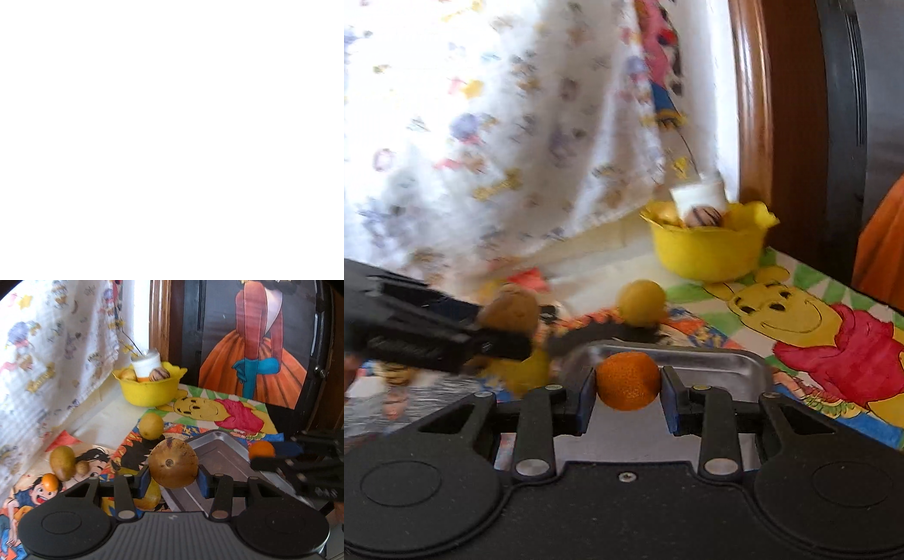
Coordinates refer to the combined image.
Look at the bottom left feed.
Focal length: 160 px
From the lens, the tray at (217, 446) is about 13.2 in away.
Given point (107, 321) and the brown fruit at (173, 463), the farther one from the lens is point (107, 321).
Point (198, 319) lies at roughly 23.9 in from the camera.
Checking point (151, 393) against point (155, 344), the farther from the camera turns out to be point (155, 344).
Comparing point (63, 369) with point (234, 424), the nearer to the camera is point (63, 369).
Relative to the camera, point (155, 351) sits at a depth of 16.0 in.
